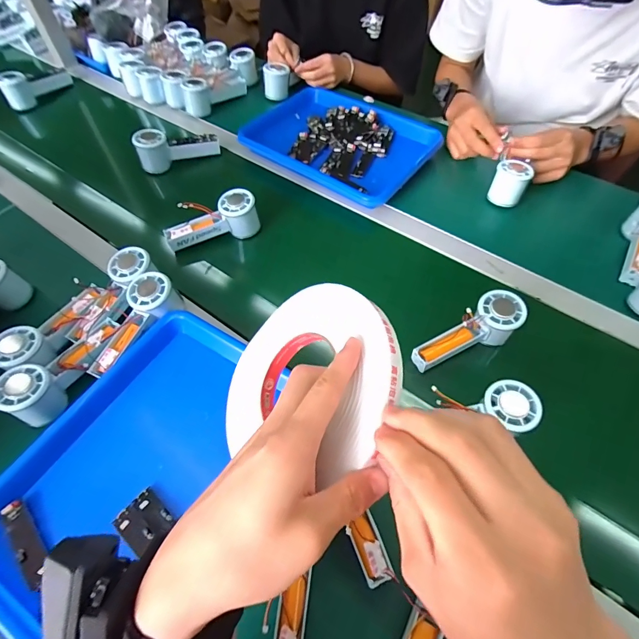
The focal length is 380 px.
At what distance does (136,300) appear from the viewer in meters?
0.497

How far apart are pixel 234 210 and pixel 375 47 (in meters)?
0.661

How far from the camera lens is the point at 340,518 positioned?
19.6 centimetres

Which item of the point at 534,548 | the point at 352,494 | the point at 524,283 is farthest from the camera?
the point at 524,283

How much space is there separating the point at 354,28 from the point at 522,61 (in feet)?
1.350

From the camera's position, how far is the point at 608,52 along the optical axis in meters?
0.685

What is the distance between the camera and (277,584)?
18.2cm

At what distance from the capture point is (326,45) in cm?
97.9

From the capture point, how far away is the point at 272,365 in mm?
306

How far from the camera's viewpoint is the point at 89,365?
0.467 meters

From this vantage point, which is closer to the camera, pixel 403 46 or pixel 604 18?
pixel 604 18

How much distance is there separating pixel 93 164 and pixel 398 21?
3.103 feet

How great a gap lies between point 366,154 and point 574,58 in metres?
0.429

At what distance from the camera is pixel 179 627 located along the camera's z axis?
181mm

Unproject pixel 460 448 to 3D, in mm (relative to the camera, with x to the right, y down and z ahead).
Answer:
(64, 58, 170)

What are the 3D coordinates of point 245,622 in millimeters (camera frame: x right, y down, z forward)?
(-62, 256, 317)

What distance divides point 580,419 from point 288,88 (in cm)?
110.9

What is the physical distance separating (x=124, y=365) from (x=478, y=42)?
93.1cm

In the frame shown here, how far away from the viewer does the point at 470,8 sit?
76.2cm

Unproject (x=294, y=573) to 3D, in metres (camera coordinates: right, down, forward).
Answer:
(-0.012, 0.125, 0.184)

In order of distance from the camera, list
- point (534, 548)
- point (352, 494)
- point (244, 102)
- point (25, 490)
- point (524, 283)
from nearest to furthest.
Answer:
point (534, 548) < point (352, 494) < point (25, 490) < point (524, 283) < point (244, 102)

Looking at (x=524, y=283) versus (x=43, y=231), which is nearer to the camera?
(x=524, y=283)

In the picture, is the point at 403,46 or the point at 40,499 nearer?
the point at 40,499
